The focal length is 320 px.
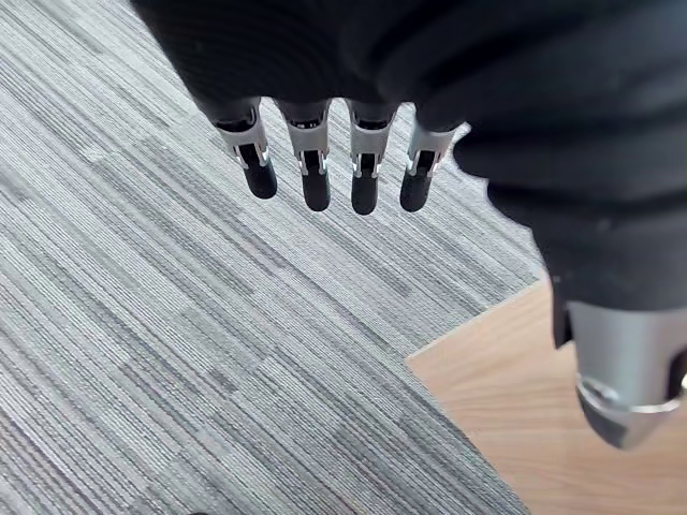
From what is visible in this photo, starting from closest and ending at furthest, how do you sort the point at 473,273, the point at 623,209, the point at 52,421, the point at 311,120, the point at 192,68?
the point at 623,209 < the point at 192,68 < the point at 311,120 < the point at 52,421 < the point at 473,273

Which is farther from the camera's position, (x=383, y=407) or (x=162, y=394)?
(x=383, y=407)

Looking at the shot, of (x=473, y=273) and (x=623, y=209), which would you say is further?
(x=473, y=273)

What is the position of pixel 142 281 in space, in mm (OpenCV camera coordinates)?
(-340, 24, 522)

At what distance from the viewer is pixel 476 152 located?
0.05 metres

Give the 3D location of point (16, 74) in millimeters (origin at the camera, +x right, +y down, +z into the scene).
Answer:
(-692, -395, 647)

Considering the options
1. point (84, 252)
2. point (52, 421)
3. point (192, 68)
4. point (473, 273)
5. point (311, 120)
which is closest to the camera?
point (192, 68)

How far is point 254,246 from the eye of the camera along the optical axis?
609mm

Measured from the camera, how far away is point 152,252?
1.803ft

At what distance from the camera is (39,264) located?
1.613ft

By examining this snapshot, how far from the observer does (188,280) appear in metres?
0.54

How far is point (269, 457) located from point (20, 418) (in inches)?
12.49

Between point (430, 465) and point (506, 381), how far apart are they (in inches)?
9.27

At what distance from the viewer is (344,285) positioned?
0.62 metres

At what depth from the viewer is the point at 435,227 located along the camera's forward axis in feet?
2.48

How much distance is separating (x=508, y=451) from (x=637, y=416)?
17.94 inches

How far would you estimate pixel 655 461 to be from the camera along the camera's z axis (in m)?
0.28

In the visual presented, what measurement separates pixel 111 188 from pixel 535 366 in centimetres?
71.4

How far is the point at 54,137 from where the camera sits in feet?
1.98

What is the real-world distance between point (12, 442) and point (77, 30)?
878 mm

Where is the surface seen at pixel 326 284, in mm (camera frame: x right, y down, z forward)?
(-50, 34, 611)

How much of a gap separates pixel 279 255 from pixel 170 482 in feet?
1.22

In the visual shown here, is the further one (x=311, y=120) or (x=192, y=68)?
(x=311, y=120)
